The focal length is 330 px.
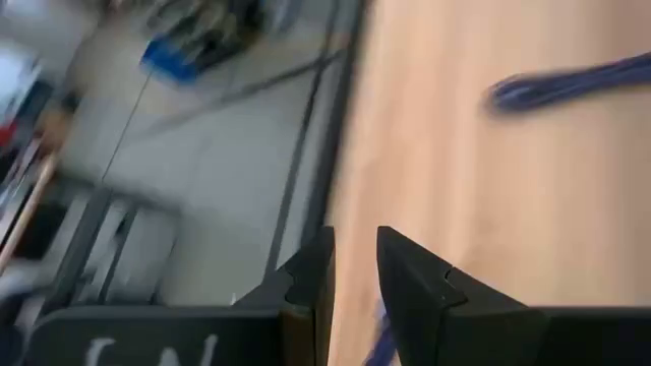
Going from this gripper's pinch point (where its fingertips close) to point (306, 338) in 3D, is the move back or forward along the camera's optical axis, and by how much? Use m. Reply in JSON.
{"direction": "back", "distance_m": 0.055}

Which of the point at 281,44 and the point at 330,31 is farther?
the point at 281,44

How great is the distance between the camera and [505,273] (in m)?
0.237

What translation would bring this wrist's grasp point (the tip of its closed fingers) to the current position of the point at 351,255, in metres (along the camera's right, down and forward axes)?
(0.013, 0.050, 0.219)

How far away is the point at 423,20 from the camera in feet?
1.279

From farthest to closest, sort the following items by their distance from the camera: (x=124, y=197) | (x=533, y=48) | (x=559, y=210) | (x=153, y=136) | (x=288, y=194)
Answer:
(x=153, y=136) > (x=124, y=197) > (x=288, y=194) > (x=533, y=48) > (x=559, y=210)

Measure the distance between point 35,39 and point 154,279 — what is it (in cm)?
427.3

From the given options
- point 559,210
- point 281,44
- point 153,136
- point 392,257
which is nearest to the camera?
point 392,257

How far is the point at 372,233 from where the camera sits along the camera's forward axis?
322 mm

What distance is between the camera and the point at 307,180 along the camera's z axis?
169.5 centimetres

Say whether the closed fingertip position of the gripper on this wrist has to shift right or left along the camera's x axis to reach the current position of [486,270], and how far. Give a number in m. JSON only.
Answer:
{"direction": "right", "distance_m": 0.109}

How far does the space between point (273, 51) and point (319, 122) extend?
3.394 ft

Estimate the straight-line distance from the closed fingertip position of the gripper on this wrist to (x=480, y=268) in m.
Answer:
0.181

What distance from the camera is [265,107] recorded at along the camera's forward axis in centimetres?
225.0

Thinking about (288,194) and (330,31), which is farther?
(330,31)

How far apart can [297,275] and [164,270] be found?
254.4 cm

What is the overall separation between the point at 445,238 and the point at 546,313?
253 mm

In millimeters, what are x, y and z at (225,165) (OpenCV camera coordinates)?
(-720, -145, 2302)

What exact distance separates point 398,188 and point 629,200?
0.555ft

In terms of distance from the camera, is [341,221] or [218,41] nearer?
[341,221]

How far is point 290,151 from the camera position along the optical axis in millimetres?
1881

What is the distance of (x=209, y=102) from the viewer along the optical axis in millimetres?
2905

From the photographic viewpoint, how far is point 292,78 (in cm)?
218.1

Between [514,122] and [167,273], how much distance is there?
2411 millimetres

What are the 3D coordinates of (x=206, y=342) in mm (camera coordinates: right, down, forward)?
(-13, 17, 35)

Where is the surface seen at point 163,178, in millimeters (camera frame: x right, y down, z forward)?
(-1455, -66, 2892)

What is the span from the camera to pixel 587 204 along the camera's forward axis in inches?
8.74
